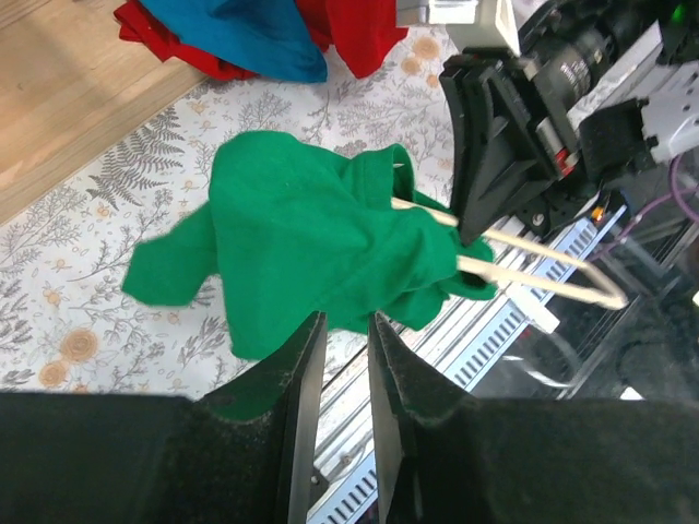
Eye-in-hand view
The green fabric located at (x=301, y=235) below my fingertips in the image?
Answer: No.
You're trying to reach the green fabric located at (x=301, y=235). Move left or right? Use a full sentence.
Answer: Relative to the gripper, the green fabric located at (x=301, y=235) is on the left.
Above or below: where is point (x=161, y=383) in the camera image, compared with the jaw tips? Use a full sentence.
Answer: Point (x=161, y=383) appears below the jaw tips in the camera image.
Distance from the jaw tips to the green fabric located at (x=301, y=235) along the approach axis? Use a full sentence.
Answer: The forward distance from the fingertips along the gripper's axis to the green fabric located at (x=301, y=235) is 2.8 in.
